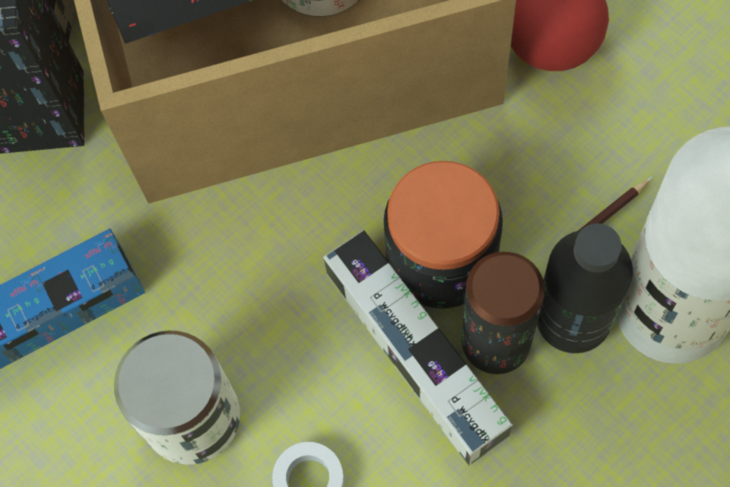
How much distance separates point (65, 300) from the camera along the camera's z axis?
102.0cm

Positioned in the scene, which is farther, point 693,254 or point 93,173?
point 93,173

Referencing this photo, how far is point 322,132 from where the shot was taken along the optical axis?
106.2 centimetres

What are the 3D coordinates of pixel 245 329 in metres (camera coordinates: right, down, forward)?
(-0.093, 0.066, 1.050)

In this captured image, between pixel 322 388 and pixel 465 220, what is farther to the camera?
pixel 322 388

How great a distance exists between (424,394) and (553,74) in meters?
0.302

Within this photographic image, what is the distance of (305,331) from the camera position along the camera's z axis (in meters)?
1.047

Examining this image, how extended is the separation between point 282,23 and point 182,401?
37.0cm

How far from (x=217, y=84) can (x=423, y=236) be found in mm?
181

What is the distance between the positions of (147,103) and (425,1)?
304mm

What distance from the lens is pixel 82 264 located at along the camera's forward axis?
3.379ft

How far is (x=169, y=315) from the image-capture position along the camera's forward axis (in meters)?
1.057

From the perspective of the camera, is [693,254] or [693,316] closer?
[693,254]

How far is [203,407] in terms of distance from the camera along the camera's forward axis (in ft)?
3.008

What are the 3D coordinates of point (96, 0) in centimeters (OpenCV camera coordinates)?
(-20.1, -18.2, 101.2)

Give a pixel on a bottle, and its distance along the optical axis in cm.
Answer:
(584, 288), 91.7 cm

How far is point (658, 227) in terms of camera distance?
856 mm

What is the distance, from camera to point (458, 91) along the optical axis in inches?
41.84
